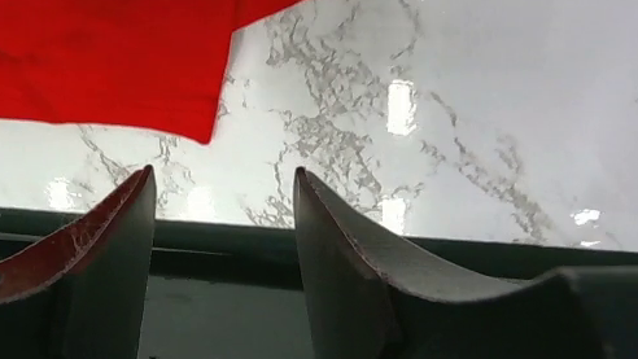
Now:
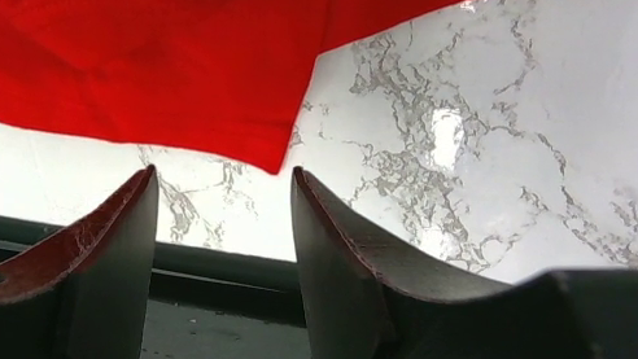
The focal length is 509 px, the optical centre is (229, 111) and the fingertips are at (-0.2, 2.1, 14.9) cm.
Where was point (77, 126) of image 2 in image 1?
[16, 110]
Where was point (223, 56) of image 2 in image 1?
[148, 37]
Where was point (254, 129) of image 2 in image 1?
[184, 104]
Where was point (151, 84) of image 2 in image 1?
[83, 67]
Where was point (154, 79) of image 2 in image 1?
[86, 62]
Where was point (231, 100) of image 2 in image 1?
[160, 78]
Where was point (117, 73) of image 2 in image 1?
[49, 59]
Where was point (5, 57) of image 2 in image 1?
out of view
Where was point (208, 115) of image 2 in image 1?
[140, 93]
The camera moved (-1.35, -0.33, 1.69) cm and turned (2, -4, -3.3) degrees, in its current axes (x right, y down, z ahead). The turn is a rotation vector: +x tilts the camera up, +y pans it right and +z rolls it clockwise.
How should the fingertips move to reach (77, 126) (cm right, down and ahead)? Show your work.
Match in image 1: (16, 110)
Lens distortion: small
Corrected for the turn = (16, 110) rotated by (-2, 4, 3.3) degrees = (56, 117)
Disparity in x = 56 - 77 = -21 px
Pixels from centre = 56 - 229 = -173 px
Depth = (focal length × move right - pixels from centre × move ahead) / disparity = (509 × (-1.35) - (-173) × 1.69) / (-21) = (-687.15 - (-292.37)) / (-21) = -394.78 / (-21) = 18.8 cm
Right of the camera = (x - centre x) × depth / focal length = (77 - 229) × 18.8 / 509 = -5.6 cm
Down from the camera = (y - centre y) × depth / focal length = (126 - 111) × 18.8 / 509 = 0.6 cm
From the fingertips = (right, down, depth) - fingertips = (-5.6, 0.6, 18.8) - (-0.2, 2.1, 14.9) = (-5.4, -1.5, 3.9) cm
Between the fingers? no
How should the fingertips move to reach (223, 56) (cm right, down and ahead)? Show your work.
Match in image 1: (148, 37)
Lens distortion: small
Corrected for the turn = (148, 37) rotated by (-2, 4, 3.3) degrees = (188, 52)
Disparity in x = 188 - 223 = -35 px
Pixels from centre = 188 - 229 = -41 px
Depth = (focal length × move right - pixels from centre × move ahead) / disparity = (509 × (-1.35) - (-41) × 1.69) / (-35) = (-687.15 - (-69.29)) / (-35) = -617.86 / (-35) = 17.7 cm
Right of the camera = (x - centre x) × depth / focal length = (223 - 229) × 17.7 / 509 = -0.2 cm
Down from the camera = (y - centre y) × depth / focal length = (56 - 111) × 17.7 / 509 = -1.9 cm
From the fingertips = (right, down, depth) - fingertips = (-0.2, -1.9, 17.7) - (-0.2, 2.1, 14.9) = (0.0, -4.0, 2.8) cm
Between the fingers? no
